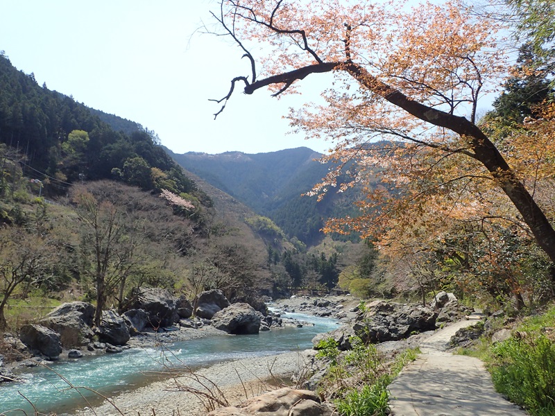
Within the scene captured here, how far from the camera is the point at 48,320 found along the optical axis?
53.2 ft

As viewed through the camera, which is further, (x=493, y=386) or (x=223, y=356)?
(x=223, y=356)

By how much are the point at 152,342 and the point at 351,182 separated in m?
16.8

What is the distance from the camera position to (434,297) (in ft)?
87.6

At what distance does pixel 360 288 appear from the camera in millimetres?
42094

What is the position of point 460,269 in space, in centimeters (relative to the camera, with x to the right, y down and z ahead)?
(718, 240, 1473)

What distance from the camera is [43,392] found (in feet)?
35.3

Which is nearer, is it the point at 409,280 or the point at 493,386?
the point at 493,386

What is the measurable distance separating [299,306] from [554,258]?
5358 centimetres

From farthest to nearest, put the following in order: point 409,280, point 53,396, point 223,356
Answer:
1. point 409,280
2. point 223,356
3. point 53,396

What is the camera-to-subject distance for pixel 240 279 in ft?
132

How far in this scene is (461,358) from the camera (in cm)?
802

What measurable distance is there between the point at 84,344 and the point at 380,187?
16.2 meters

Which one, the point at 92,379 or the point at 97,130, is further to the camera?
the point at 97,130

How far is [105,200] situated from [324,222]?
26.8m

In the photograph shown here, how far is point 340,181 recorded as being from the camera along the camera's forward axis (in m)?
8.39

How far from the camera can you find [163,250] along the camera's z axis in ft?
91.9

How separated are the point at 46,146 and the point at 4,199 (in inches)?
782

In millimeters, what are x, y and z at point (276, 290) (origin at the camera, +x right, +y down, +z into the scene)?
(-200, 15782, 72250)

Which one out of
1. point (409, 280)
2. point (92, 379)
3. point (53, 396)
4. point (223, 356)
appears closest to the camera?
point (53, 396)

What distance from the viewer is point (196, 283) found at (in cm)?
3359

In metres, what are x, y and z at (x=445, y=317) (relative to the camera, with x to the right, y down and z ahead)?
(7.99, 5.21, 17.95)

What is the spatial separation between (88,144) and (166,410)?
170 feet
